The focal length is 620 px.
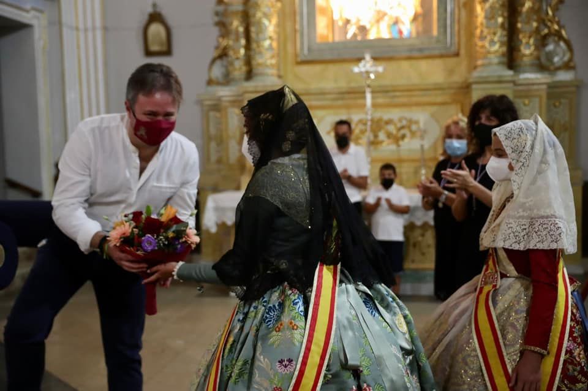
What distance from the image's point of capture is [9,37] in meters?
7.33

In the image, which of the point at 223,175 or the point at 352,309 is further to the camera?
the point at 223,175

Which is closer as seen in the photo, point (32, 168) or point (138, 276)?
point (138, 276)

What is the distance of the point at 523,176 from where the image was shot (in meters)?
2.01

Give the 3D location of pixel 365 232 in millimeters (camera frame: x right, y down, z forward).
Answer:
(244, 126, 2105)

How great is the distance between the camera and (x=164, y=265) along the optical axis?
232 centimetres

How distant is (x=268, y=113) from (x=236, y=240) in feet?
1.37

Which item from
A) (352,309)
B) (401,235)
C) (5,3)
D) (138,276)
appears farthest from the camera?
(5,3)

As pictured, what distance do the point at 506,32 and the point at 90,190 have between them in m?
5.21

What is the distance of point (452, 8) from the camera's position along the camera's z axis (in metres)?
6.74

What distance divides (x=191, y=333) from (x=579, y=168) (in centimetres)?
439

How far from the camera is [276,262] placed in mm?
1892

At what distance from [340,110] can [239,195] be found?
170 cm

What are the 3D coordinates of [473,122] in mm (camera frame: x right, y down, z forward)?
(840, -342, 2898)

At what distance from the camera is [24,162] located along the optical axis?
7.54 meters

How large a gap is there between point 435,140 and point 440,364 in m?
4.97

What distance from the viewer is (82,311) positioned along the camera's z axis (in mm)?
5293

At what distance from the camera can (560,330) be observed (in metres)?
1.95

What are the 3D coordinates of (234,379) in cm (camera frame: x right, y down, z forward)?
(-17, 54, 182)

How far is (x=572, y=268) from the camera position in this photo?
618cm

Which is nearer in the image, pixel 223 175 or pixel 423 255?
pixel 423 255

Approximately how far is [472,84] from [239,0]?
2764 mm

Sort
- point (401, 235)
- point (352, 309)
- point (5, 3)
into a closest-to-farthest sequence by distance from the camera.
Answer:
point (352, 309)
point (401, 235)
point (5, 3)
